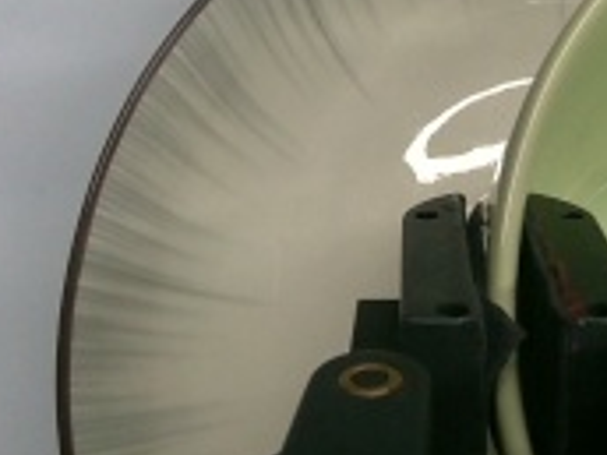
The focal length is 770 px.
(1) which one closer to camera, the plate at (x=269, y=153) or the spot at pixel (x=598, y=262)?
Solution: The spot at pixel (x=598, y=262)
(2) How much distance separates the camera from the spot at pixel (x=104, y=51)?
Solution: Around 15.4 centimeters
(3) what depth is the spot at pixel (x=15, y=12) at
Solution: Around 15.4 centimeters
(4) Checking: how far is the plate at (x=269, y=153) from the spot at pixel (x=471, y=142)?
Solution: Around 4.0 centimeters
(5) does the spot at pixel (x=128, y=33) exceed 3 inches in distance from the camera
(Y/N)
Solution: Y
